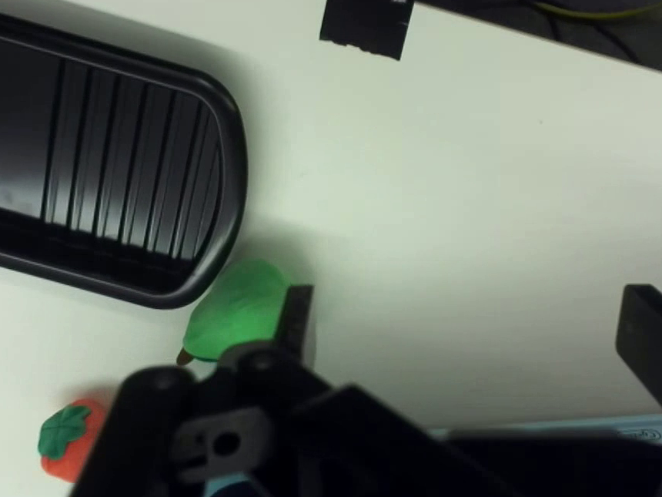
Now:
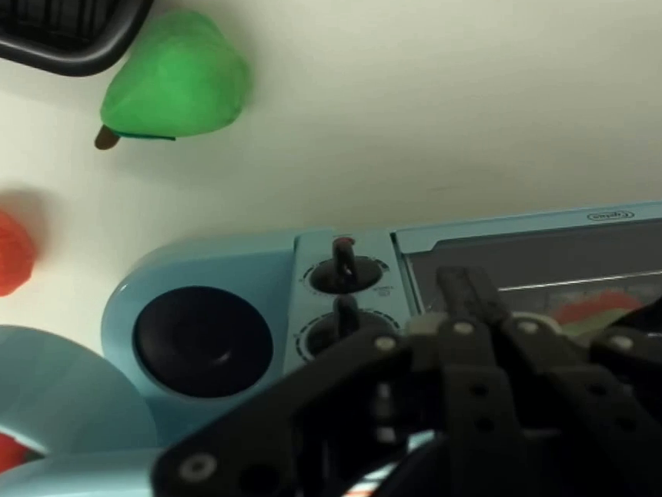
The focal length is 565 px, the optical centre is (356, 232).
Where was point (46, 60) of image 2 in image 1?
[141, 296]
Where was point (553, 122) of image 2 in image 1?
[582, 333]
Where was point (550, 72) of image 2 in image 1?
[577, 292]
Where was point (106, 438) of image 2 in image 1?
out of view
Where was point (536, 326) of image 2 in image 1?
on the gripper
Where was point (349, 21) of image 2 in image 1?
[393, 254]
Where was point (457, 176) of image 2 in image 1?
[494, 378]
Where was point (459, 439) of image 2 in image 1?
on the gripper
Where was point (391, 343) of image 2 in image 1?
on the gripper
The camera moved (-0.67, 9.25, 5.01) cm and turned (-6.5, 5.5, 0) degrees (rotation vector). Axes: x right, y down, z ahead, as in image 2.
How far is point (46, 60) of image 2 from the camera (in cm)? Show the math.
Same point in image 1: (141, 296)
Lens distortion: small
Corrected for the turn = (141, 296) rotated by (6.5, -5.5, 0) degrees = (78, 233)
Shift in y = 233 - 60 = 173 px
Pixels from centre = 233 - 232 = 1 px
Depth = (focal length * move down - pixels from centre * move ahead) / shift = (565 * 9.25 - 1 * 5.01) / 173 = (5226.25 - 5.01) / 173 = 5221.24 / 173 = 30.2 cm
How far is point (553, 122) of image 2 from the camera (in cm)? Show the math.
Same point in image 1: (582, 333)
Lens distortion: small
Corrected for the turn = (582, 333) rotated by (6.5, -5.5, 0) degrees = (519, 266)
Shift in y = 266 - 122 = 144 px
Pixels from centre = 266 - 232 = 34 px
Depth = (focal length * move down - pixels from centre * move ahead) / shift = (565 * 9.25 - 34 * 5.01) / 144 = (5226.25 - 170.34) / 144 = 5055.91 / 144 = 35.1 cm
